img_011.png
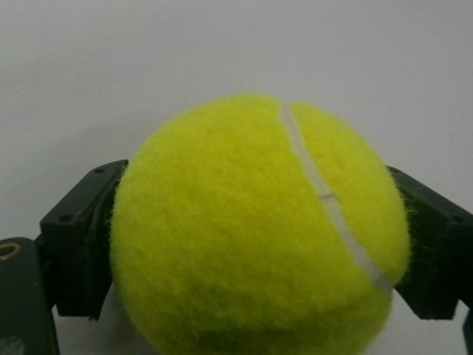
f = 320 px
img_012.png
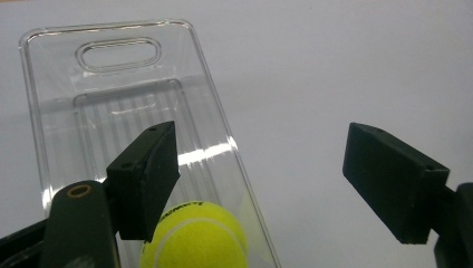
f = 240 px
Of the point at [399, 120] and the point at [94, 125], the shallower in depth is the point at [94, 125].
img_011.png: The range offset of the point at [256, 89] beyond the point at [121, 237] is 79 mm.
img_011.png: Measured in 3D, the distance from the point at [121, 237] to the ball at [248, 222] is 26 mm.
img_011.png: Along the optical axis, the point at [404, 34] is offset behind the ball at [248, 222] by 124 mm.
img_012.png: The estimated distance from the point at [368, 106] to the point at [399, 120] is 46 mm.
